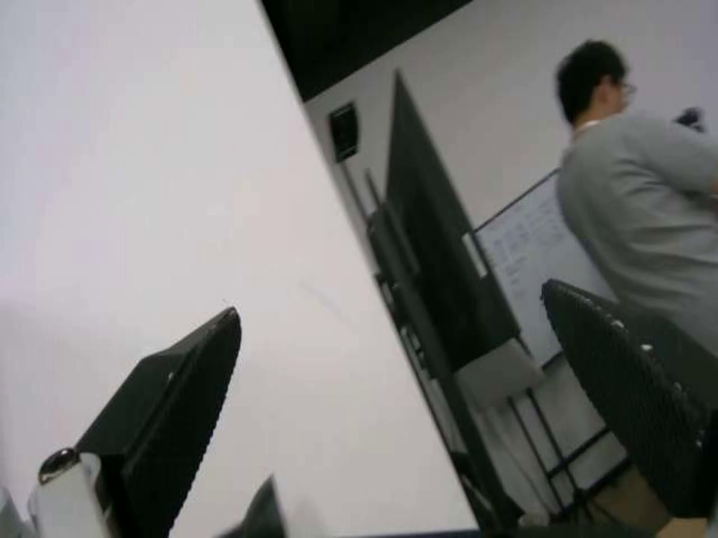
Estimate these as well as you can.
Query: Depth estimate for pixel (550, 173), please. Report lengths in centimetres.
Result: 288.9
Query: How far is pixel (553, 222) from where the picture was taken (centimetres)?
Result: 278.9
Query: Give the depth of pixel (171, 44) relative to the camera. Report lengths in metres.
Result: 0.970
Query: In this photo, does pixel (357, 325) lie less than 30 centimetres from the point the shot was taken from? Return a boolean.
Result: False
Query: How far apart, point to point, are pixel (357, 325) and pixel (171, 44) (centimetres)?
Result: 76.6
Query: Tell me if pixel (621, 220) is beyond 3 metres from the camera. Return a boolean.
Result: False
